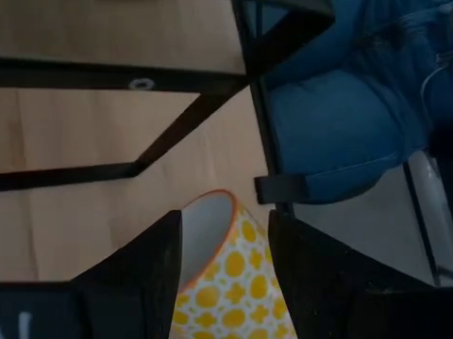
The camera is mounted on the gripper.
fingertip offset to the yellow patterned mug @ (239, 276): Right: 0.9 centimeters, down: 4.8 centimeters, forward: 3.2 centimeters
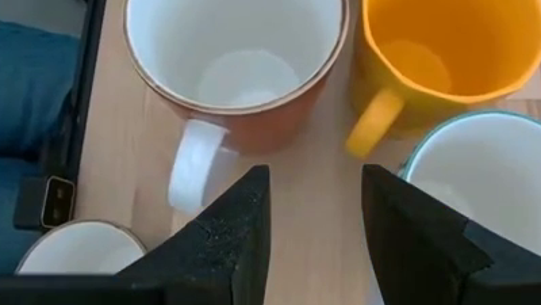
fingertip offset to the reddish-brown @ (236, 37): Left: 3.7 centimeters, up: 0.1 centimeters, forward: 16.5 centimeters
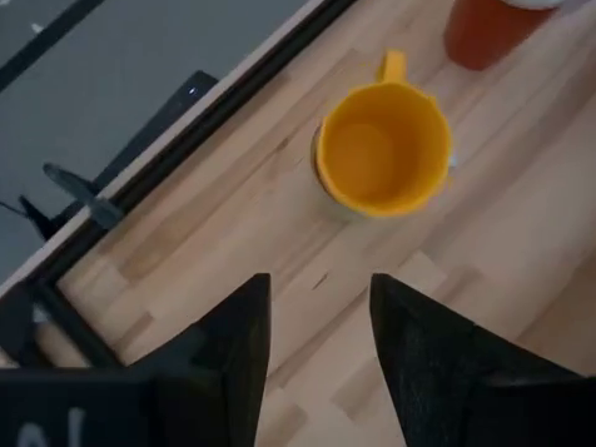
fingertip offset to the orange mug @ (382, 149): Right: 6.4 centimeters, up: 0.1 centimeters, forward: 23.8 centimeters
